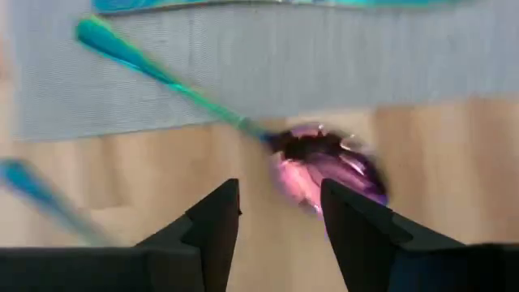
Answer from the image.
The iridescent spoon @ column 318, row 153 is not as close as the iridescent utensil @ column 19, row 177 to which side edge of the photo, left or right?

Left

Someone named the side of the iridescent spoon @ column 318, row 153 that the iridescent utensil @ column 19, row 177 is on and got it wrong. Which side did they name, right or left?

Right

